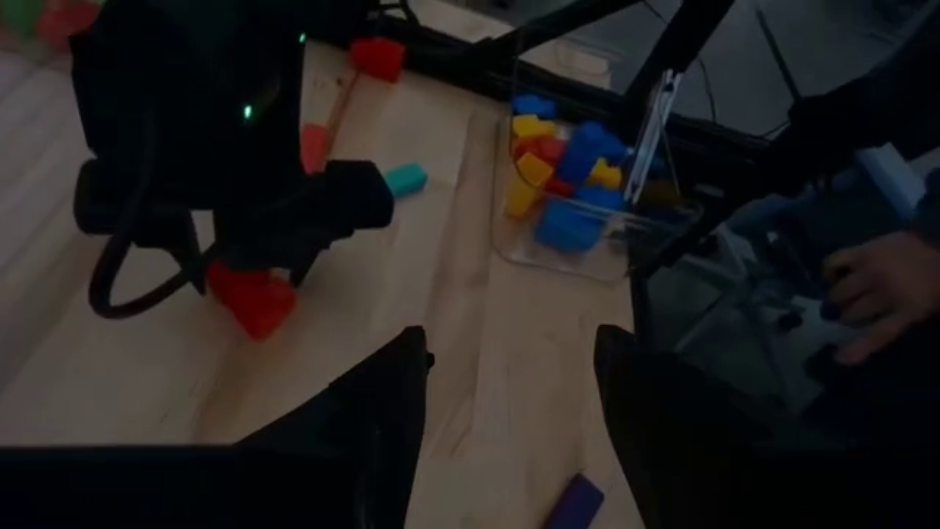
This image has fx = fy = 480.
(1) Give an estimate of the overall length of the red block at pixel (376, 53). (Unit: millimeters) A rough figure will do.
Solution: 61mm
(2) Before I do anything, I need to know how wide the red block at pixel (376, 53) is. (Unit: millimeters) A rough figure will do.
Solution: 41mm
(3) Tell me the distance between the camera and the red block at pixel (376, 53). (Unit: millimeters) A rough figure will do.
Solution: 533mm
